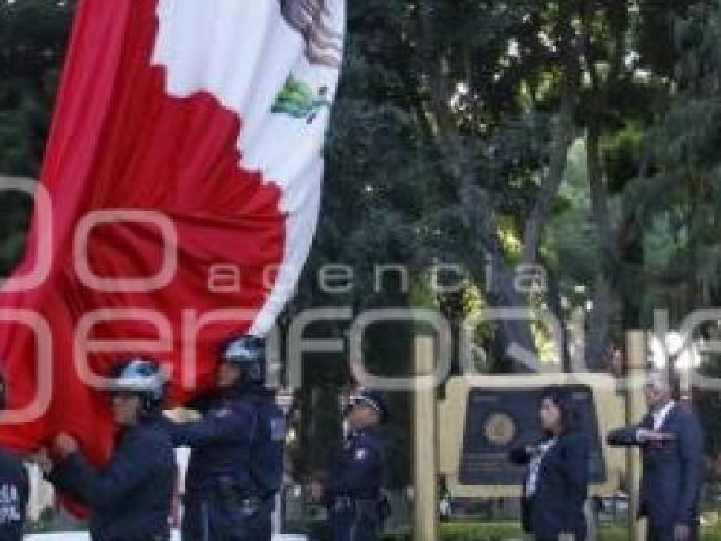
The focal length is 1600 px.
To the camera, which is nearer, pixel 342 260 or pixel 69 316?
pixel 69 316

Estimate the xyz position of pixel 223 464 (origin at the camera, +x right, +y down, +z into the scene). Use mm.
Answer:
(-779, 1105, 9028)

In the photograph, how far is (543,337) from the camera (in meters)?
30.1

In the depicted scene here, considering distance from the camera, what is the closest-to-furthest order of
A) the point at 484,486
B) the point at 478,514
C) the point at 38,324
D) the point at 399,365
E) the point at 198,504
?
the point at 38,324, the point at 198,504, the point at 484,486, the point at 399,365, the point at 478,514

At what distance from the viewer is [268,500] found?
938cm

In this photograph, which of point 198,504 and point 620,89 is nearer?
point 198,504

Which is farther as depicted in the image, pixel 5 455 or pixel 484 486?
pixel 484 486

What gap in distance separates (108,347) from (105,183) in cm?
91

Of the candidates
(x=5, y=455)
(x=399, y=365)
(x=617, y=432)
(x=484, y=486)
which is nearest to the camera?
(x=5, y=455)

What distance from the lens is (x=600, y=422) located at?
44.8 feet

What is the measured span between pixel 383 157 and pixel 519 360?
6141mm

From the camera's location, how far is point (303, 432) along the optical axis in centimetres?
2487

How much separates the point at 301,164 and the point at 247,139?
0.45 meters

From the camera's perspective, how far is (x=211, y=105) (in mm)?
9417

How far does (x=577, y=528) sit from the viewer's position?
10441 millimetres

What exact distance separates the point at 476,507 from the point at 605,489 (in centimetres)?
1897

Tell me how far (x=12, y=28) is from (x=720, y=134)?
8827mm

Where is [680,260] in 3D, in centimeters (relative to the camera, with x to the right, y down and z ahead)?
(408, -12, 2073)

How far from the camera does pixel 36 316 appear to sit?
7544 mm

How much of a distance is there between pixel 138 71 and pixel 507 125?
13.2 metres

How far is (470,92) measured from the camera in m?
22.2

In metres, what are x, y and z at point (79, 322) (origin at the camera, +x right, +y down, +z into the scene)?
(-1.42, 0.26, 8.01)

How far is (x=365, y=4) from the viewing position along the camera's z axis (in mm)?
17017
